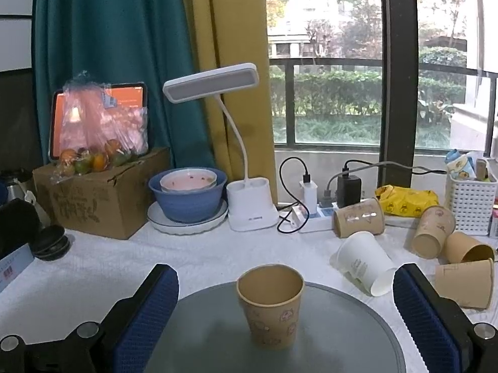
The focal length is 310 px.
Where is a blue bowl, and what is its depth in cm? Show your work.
Pixel: (193, 207)
Edge pixels: (154, 196), (222, 195)
Apparent span = sqrt((222 - 154)^2 + (196 - 195)^2) = 68 px
Real span ≈ 13.7 cm
Distance from the camera = focal length * real span / apparent span = 310 * 13.7 / 68 = 62.5 cm
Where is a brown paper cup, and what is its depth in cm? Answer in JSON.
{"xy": [268, 291], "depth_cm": 35.3}
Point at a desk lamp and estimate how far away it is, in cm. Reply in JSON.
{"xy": [252, 209], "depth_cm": 64.8}
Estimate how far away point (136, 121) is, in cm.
63.7
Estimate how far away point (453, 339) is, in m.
0.068
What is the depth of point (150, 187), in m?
0.583
